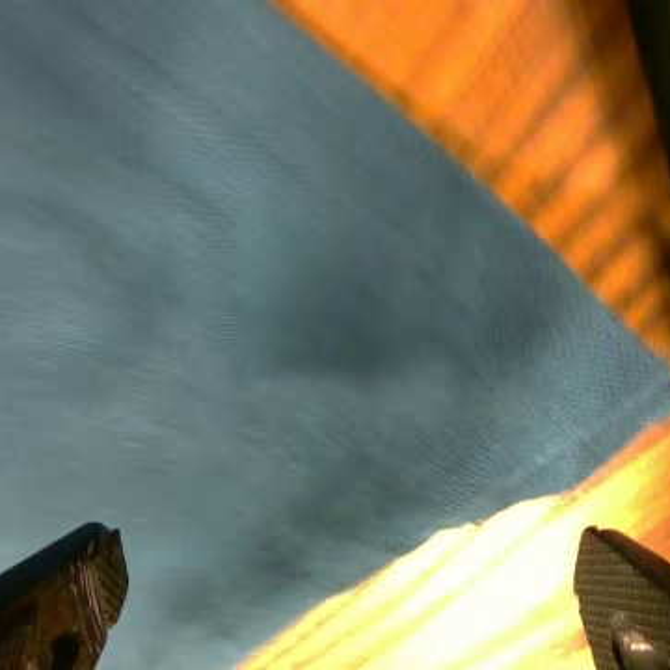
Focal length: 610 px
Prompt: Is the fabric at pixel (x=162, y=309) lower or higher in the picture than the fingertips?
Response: higher

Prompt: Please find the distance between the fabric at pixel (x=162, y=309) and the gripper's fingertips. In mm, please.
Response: about 57 mm

